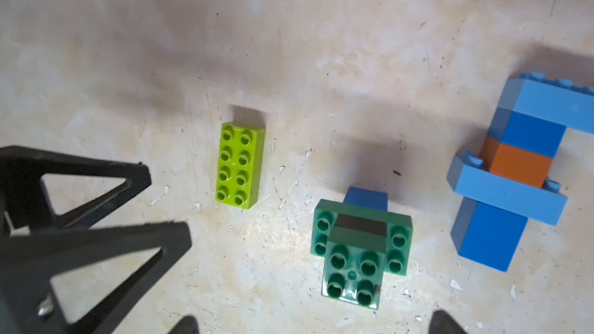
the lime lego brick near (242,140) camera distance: 10 in
